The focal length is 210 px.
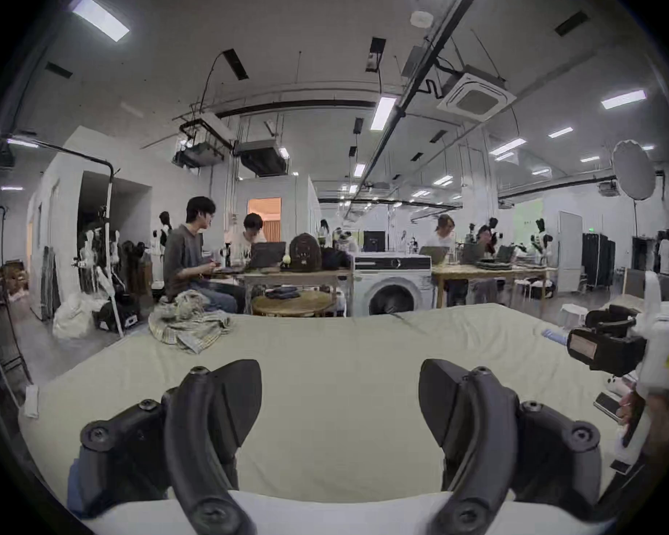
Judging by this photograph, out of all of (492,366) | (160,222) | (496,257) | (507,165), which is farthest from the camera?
(507,165)

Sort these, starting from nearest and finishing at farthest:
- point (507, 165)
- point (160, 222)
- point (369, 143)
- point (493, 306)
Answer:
point (493, 306) → point (160, 222) → point (507, 165) → point (369, 143)

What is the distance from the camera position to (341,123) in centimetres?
598.3

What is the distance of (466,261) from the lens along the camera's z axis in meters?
1.769

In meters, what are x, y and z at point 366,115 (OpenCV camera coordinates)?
(1.016, -4.966, 5.548)

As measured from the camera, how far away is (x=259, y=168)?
17.410 feet

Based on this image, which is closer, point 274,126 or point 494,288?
point 494,288

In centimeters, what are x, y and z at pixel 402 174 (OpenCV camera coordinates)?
(296.6, -409.6, 822.7)

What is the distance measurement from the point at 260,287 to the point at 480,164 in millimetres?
7357

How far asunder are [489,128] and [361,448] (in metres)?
8.725

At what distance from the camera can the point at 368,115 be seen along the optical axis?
549.2cm

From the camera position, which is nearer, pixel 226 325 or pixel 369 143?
pixel 226 325

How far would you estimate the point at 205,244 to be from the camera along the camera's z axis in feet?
17.281

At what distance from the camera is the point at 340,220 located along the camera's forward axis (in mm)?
8234

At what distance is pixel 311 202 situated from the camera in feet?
22.080

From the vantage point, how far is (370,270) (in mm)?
1404

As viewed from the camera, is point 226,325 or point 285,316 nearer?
point 226,325

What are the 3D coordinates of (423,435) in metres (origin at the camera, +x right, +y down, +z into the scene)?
(0.173, 0.328, 0.292)

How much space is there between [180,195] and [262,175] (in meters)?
2.641

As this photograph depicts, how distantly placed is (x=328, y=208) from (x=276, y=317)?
24.913ft

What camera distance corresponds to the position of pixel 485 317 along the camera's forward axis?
854 mm

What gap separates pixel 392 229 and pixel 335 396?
26.986ft

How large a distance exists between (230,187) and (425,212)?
7443 mm
